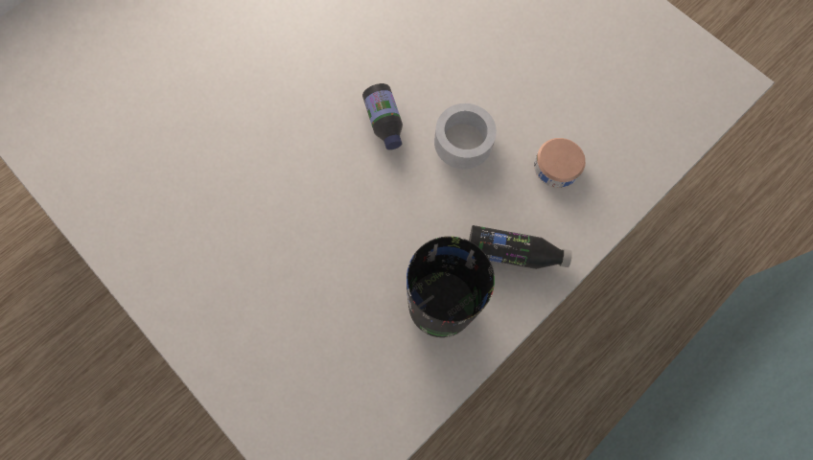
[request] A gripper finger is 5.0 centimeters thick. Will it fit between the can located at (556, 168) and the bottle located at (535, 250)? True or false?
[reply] true
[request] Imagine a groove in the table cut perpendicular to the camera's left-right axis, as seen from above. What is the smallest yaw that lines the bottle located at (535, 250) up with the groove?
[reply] around 81°
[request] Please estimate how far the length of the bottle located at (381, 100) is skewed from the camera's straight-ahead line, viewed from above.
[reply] around 19°
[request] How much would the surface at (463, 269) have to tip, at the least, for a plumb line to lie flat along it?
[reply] around 2°
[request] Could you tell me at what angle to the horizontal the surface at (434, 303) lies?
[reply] around 0°
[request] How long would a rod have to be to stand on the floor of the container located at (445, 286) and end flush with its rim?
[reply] around 18.3 centimeters
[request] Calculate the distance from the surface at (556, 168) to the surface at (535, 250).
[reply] around 16.4 centimeters
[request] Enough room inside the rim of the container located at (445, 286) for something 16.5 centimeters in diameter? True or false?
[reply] false
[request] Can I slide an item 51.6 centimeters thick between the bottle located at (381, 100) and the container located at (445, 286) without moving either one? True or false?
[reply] false
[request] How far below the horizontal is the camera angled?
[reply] around 72°
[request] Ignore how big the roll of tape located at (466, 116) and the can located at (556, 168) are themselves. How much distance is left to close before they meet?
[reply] around 7.9 centimeters
